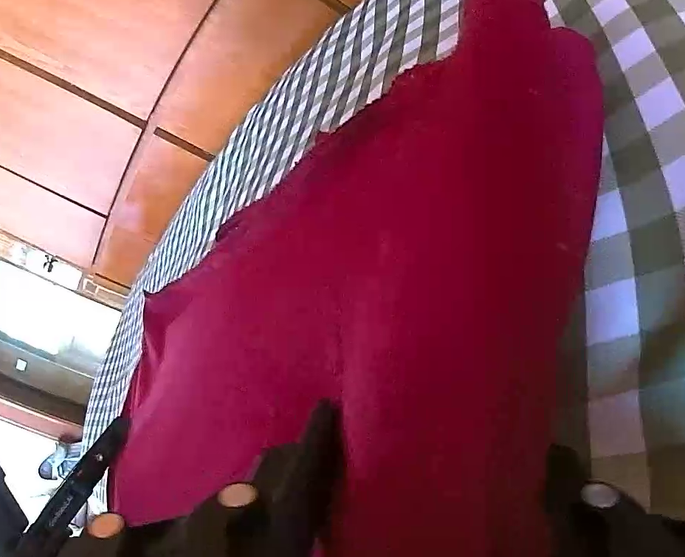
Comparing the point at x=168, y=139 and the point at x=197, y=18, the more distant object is the point at x=168, y=139.
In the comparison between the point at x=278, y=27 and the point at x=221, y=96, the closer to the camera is the point at x=278, y=27.
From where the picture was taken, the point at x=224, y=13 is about fifty centimetres away.
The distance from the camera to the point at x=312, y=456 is ten centimetres.
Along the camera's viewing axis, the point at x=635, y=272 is eleven centimetres out.
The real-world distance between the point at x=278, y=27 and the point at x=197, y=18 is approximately eleven centimetres.
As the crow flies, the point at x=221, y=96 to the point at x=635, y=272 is sixty-three centimetres.
